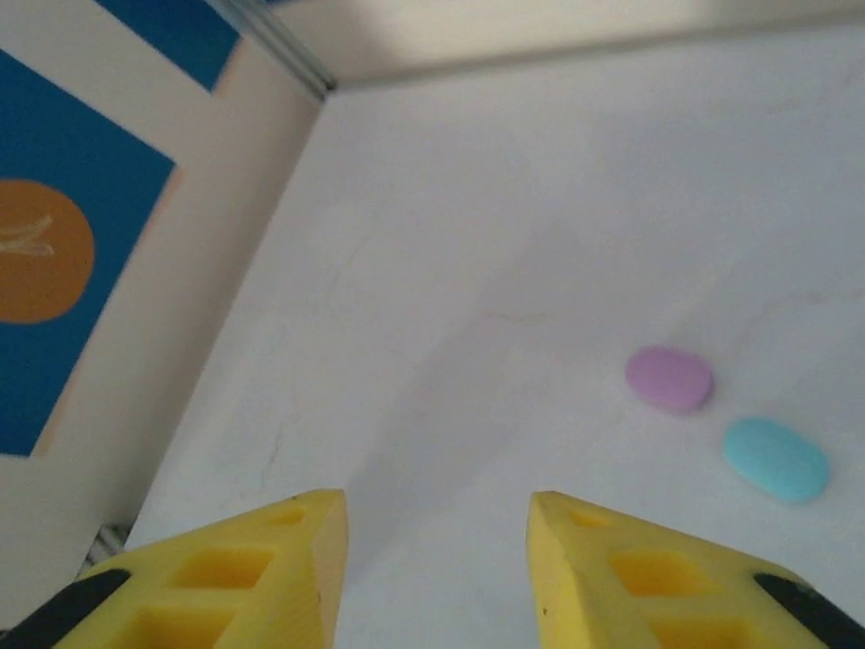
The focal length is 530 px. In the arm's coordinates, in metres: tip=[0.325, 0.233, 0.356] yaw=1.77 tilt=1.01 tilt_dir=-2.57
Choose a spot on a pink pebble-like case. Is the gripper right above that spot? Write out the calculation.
Pink pebble-like case: at (668, 376)
Spot straight below the gripper: (688, 560)
Offset right in the picture ≈ 0.012 m (as if seen from straight overhead; perspective puts the point's pixel left of the landing spot)
Offset up in the picture ≈ 0.122 m
Picture right, in the arm's axes = (cos(yaw), sin(yaw)) = (cos(1.77), sin(1.77)) = (-0.198, 0.980)
Picture up, in the arm's axes = (-sin(yaw), cos(yaw)) = (-0.980, -0.198)
Move = offset right · picture right + offset up · picture up = 0.012 · (-0.198, 0.980) + 0.122 · (-0.980, -0.198) = (-0.122, -0.012) m
Target = tip + move = (0.325, 0.233) + (-0.122, -0.012) = (0.203, 0.221) m
Length of the move = √((-0.122)² + (-0.012)²) = 0.123 m
Lined up (within 0.02 m)? 0.123 ≥ 0.02, so no
